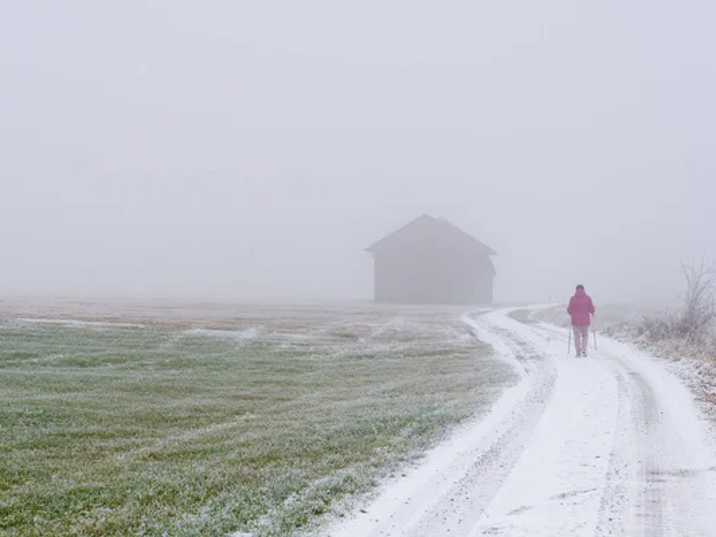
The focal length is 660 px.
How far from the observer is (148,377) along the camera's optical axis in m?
20.7

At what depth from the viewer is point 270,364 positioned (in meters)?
24.5

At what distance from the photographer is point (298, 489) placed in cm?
910

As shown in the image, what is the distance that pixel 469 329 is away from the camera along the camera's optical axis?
125ft

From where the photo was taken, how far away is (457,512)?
807cm

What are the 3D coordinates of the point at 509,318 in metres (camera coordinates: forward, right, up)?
(46.85, 10.83, -3.61)

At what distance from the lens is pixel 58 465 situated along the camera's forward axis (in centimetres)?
1100

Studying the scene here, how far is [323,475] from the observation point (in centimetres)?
972

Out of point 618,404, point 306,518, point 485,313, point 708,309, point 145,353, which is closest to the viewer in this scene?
point 306,518

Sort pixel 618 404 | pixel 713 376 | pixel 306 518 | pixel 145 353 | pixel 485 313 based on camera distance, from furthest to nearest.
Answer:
1. pixel 485 313
2. pixel 145 353
3. pixel 713 376
4. pixel 618 404
5. pixel 306 518

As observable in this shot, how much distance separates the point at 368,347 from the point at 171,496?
21229 mm

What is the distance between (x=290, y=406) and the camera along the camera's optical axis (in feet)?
55.0

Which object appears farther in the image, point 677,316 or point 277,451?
point 677,316

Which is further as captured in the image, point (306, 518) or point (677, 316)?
point (677, 316)

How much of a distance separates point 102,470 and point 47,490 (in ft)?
4.10

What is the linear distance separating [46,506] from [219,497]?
228cm

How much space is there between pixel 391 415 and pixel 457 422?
1547 millimetres

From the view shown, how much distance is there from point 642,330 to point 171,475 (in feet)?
85.9

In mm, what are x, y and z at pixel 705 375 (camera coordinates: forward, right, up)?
(18232, 9657, -2968)

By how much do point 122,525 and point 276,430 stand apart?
549 centimetres

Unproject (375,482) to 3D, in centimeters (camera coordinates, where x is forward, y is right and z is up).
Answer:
(929, 25, -304)

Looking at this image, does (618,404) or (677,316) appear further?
(677,316)

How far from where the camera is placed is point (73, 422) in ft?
46.6
